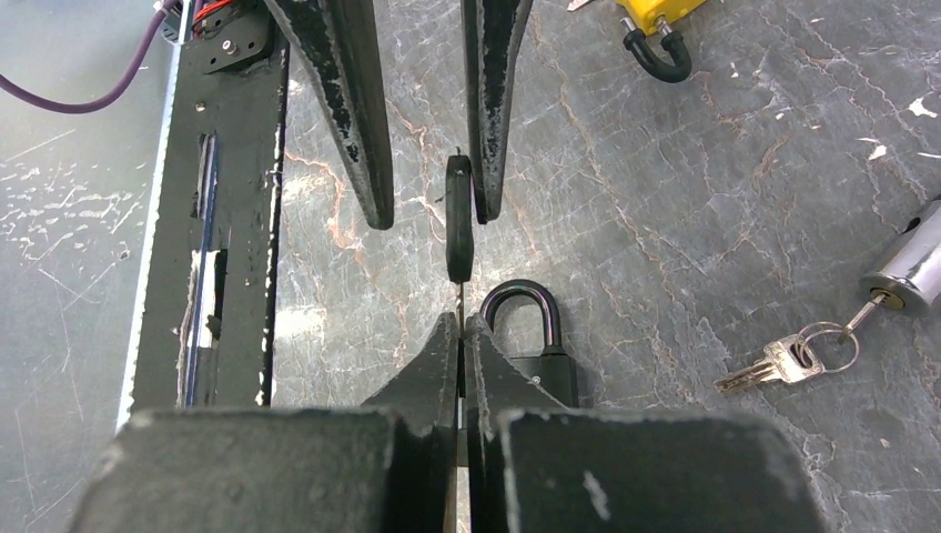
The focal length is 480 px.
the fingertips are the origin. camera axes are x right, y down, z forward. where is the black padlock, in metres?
[0.037, 0.028, 0.064]
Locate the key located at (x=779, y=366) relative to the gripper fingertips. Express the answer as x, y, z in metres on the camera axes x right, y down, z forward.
[0.131, 0.024, 0.048]
